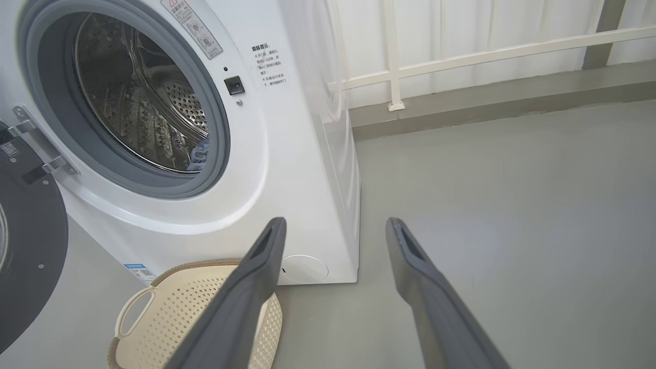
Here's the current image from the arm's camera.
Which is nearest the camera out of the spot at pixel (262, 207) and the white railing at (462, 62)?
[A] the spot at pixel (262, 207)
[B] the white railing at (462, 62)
A
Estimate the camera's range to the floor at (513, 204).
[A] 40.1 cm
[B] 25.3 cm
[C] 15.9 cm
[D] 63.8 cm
D
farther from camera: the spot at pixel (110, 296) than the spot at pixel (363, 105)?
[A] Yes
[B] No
B
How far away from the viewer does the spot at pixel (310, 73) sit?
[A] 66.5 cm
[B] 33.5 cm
B
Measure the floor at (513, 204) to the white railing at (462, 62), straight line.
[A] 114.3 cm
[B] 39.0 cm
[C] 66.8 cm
C
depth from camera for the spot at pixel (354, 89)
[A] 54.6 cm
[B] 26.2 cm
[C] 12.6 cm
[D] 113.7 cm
D
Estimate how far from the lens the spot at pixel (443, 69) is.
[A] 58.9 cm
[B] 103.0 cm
B
